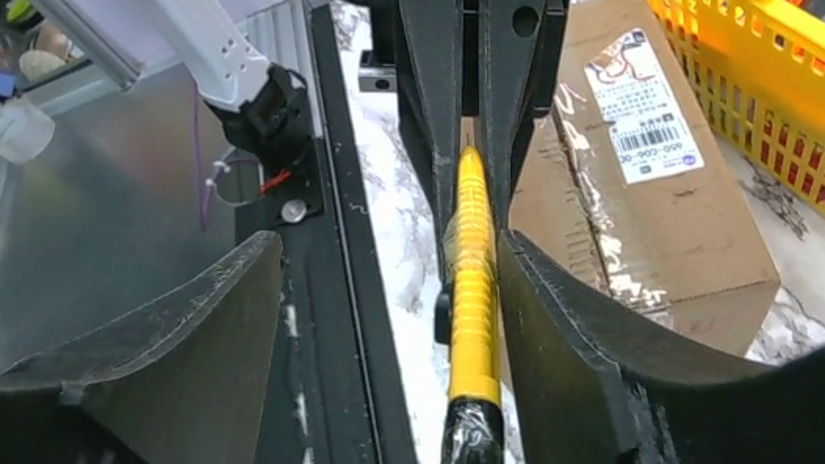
Estimate from the photo: is the box near <626, 196> more than 0.1 meters from the gripper's fingertips in a straight line? Answer: yes
what move in the camera's directions, left/right, up/down and forward/back, gets the box near <626, 196> to where the white label near <655, 146> is? (Unit: m) Positive means left and down and forward. Answer: (-0.023, -0.033, +0.013)
